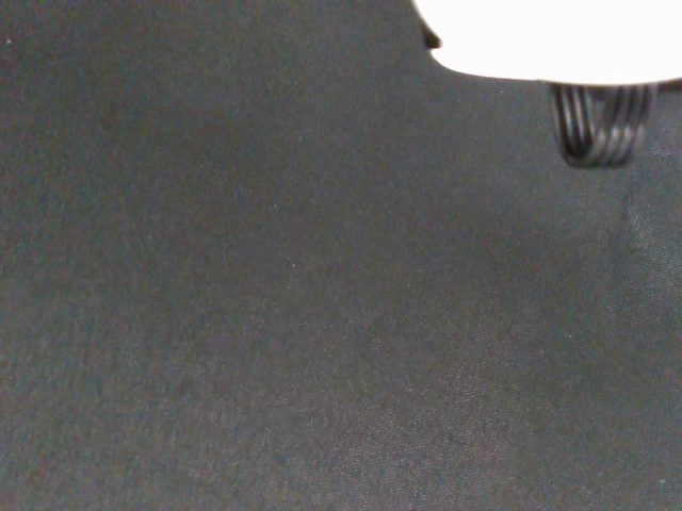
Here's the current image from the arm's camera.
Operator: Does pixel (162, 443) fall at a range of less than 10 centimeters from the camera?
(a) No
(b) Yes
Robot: (a)
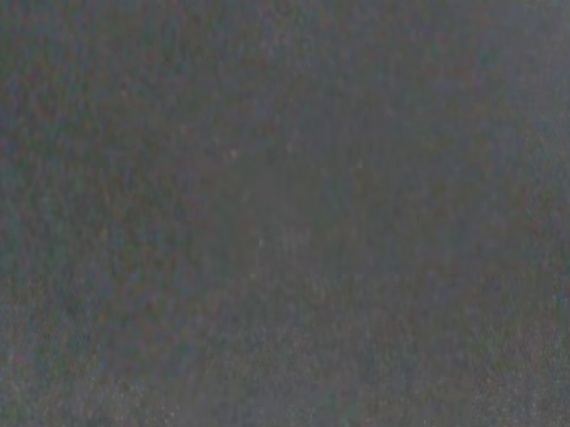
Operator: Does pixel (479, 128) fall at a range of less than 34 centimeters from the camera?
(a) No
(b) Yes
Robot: (b)
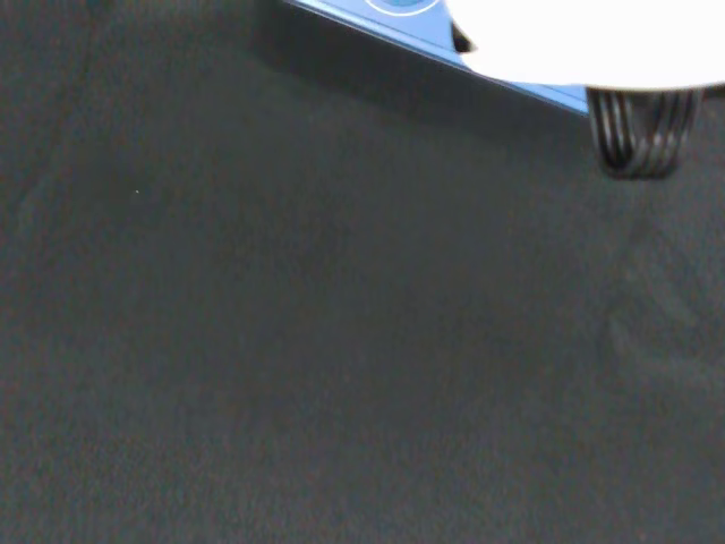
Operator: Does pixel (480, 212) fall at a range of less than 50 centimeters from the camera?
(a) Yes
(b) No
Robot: (a)
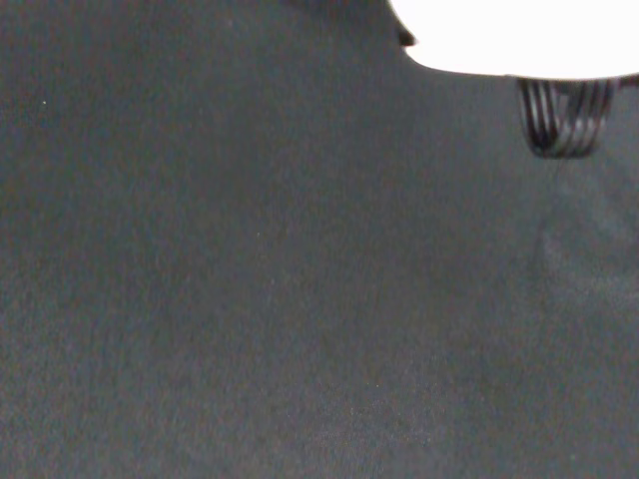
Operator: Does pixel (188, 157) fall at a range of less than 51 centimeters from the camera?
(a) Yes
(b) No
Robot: (a)
